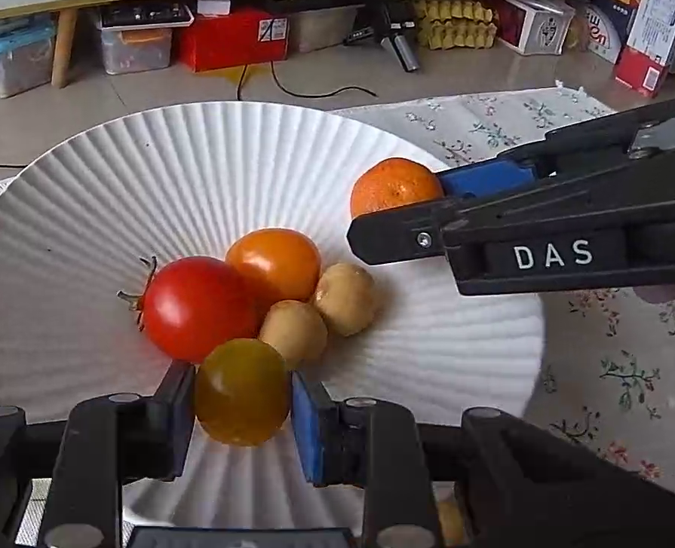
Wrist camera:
Prompt: Give the depth of the spot at 491,10 relative to the camera. (Unit: inches) No need to be exact. Format: JSON
Response: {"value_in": 56}

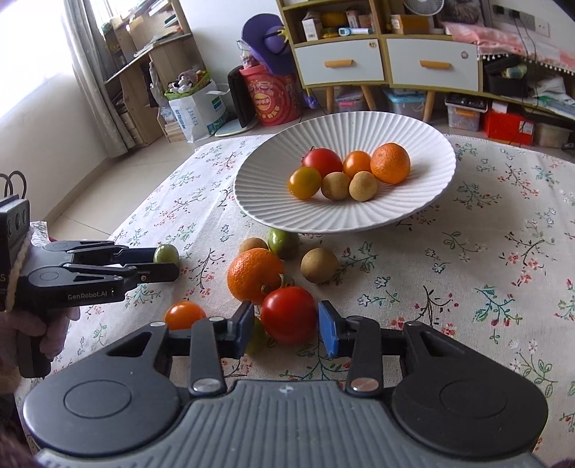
Prompt: Give the depth of the spot at 303,110 relative to the camera. (Unit: inches) No need to be exact. Format: JSON
Response: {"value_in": 49}

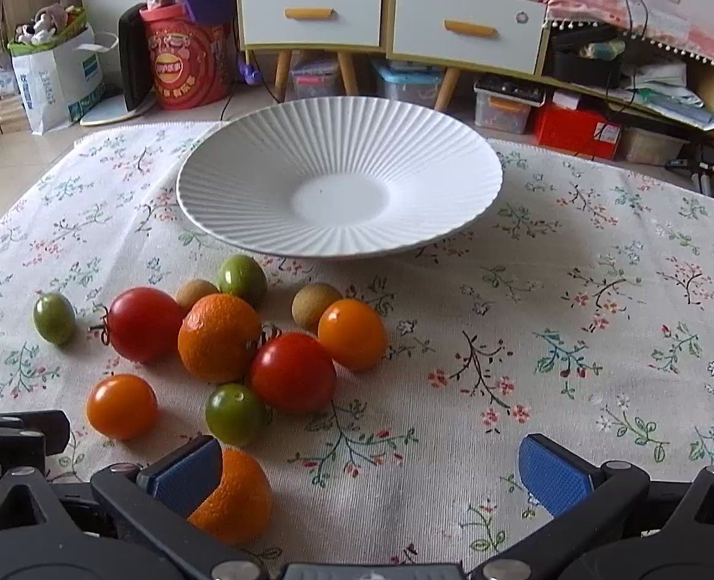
Prompt: Give the depth of the spot at 587,434 relative to the camera. (Unit: inches) No need to be exact. Format: JSON
Response: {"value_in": 8}

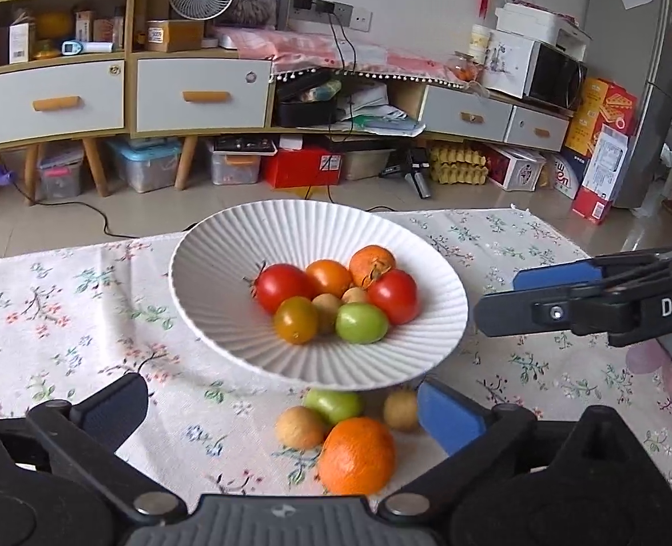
Prompt: Give the depth of the spot at 214,268 relative to the camera. (Unit: inches) No need to be exact. Format: JSON
Response: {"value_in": 11}

